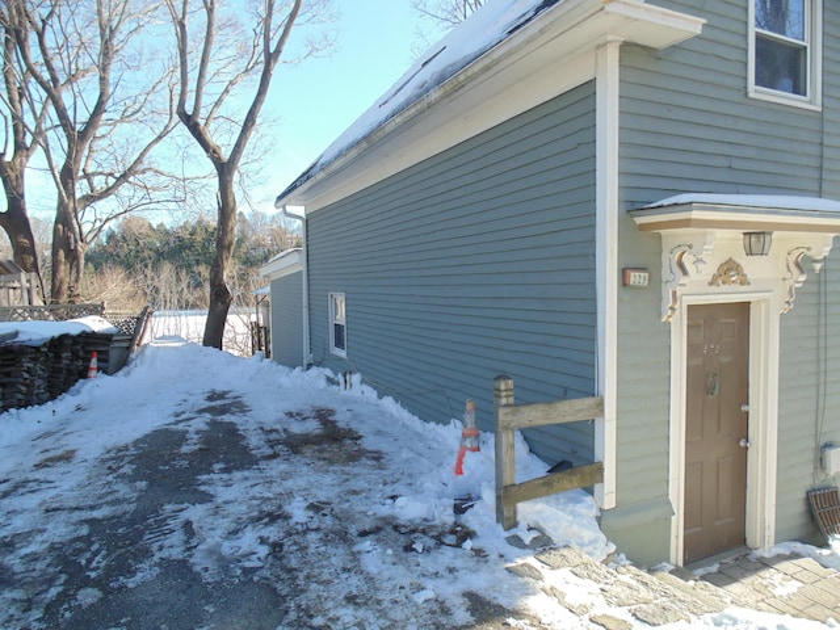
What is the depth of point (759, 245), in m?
4.418
